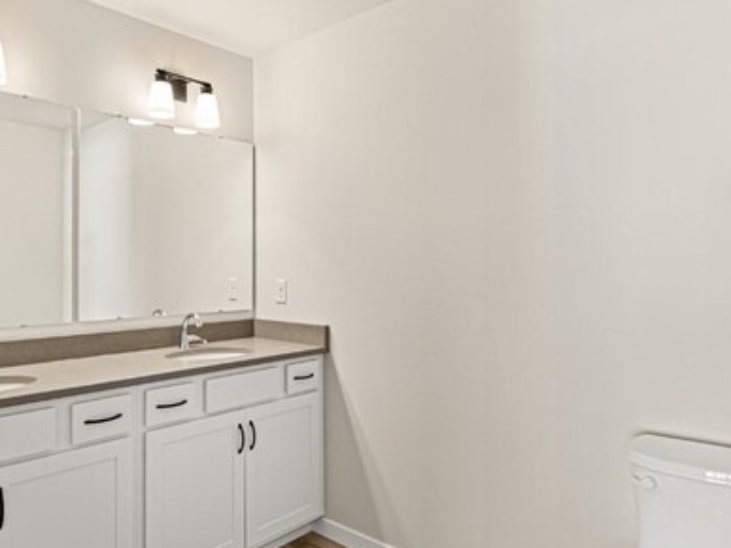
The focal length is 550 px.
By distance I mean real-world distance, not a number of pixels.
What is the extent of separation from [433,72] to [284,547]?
87.5 inches

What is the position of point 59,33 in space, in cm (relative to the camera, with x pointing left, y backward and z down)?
(128, -232, -101)

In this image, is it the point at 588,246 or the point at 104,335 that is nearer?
the point at 588,246

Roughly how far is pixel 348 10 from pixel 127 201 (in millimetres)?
1329

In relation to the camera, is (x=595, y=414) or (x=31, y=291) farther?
(x=31, y=291)

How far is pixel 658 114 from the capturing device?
5.60 feet

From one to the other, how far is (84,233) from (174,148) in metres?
0.63

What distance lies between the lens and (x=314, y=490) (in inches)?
104

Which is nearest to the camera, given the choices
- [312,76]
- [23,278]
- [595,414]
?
[595,414]

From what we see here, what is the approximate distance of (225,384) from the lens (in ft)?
7.42

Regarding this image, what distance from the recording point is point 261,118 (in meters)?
3.01

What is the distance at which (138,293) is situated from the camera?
2.58m

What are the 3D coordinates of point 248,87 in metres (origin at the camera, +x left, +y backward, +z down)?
(0.64, -3.04, -1.02)

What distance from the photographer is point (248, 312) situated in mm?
3017

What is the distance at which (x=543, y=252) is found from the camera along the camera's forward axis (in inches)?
76.7

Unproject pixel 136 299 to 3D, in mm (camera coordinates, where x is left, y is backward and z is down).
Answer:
(1069, -2573, 120)

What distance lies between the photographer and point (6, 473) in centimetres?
166

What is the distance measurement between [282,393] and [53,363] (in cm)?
95

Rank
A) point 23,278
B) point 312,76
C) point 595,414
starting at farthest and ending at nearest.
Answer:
point 312,76, point 23,278, point 595,414

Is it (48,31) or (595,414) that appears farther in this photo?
(48,31)

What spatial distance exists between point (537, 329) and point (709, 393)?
21.5 inches

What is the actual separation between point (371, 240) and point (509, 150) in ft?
2.41

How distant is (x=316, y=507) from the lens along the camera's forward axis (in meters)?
2.65
